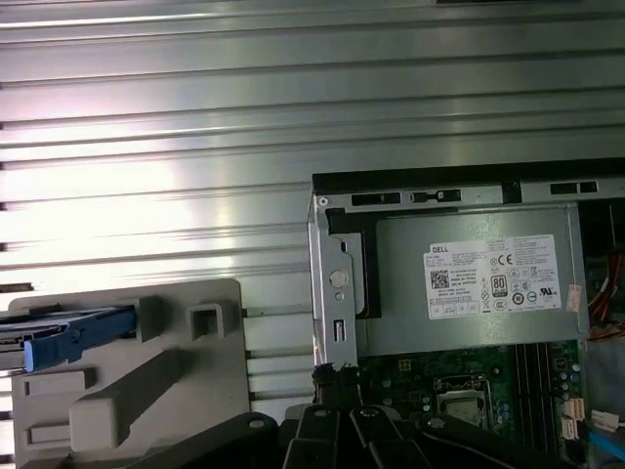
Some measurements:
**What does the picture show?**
A black robot gripper is over an opened desktop computer on a ridged metal surface, beside a grey moulded fixture holding a blue part.

**The grey power supply at column 470, row 283 — how wide is it in reality? Report lengths in cm. Digits only.**
7.8

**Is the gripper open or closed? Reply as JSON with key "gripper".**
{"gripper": "closed"}

**Find the distance between the ridged metal table at column 195, row 97 and the camera. Report lengths in cm. Digits only.**
38.1

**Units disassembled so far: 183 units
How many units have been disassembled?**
So far, 183 units have been disassembled.

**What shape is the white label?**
Rectangular

